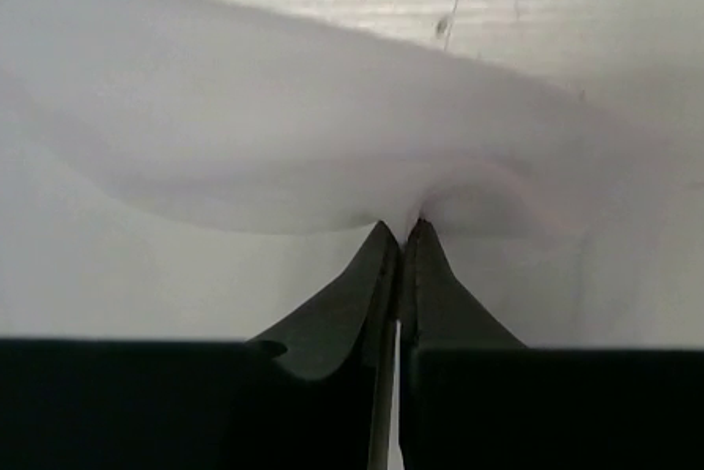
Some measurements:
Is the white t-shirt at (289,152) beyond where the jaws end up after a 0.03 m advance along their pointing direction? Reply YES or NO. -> YES
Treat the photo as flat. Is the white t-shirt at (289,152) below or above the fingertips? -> Above
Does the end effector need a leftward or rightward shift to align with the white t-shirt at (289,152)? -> Left
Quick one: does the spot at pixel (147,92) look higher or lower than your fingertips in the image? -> Higher
